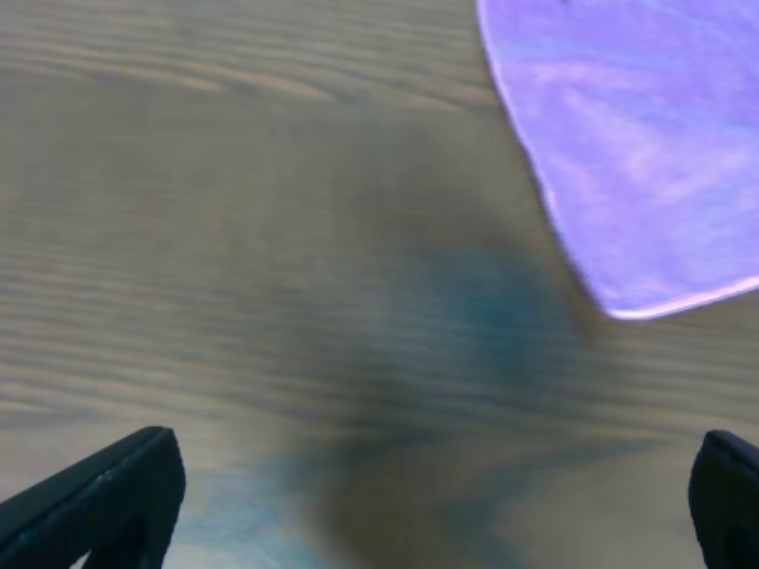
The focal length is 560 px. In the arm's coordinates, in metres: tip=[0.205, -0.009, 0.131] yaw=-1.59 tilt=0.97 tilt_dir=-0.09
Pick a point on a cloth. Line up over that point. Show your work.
Cloth: pixel (746, 145)
Going straight down, the gripper lands at: (389, 519)
Offset right in the picture: about 0.204 m
Offset up in the picture: about 0.206 m
Picture right, in the arm's axes = (cos(yaw), sin(yaw)) = (cos(-1.59), sin(-1.59)) = (-0.019, -1.000)
Picture up, in the arm's axes = (-sin(yaw), cos(yaw)) = (1.000, -0.019)
Move = offset right * picture right + offset up * picture up = 0.204 * (-0.019, -1.000) + 0.206 * (1.000, -0.019) = (0.202, -0.208) m
Goal = tip + move = (0.205, -0.009) + (0.202, -0.208) = (0.407, -0.217) m
Length of the move = sqrt(0.202^2 + (-0.208)^2) = 0.290 m
Lined up before the move (within 0.02 m)? 0.290 >= 0.02, so no
